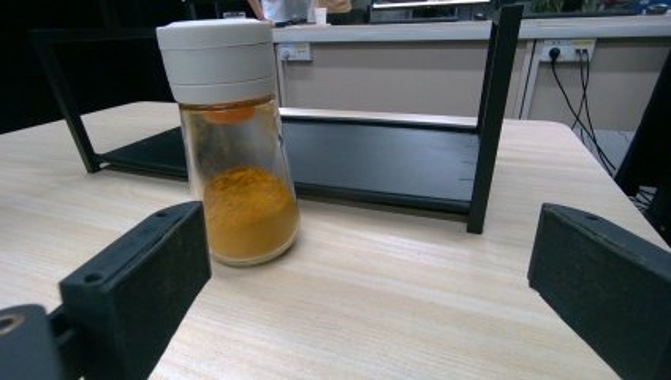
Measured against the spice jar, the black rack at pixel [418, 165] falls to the right in the image.
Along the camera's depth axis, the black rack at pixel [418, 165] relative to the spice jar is farther.
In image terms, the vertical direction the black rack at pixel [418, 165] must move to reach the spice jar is up.
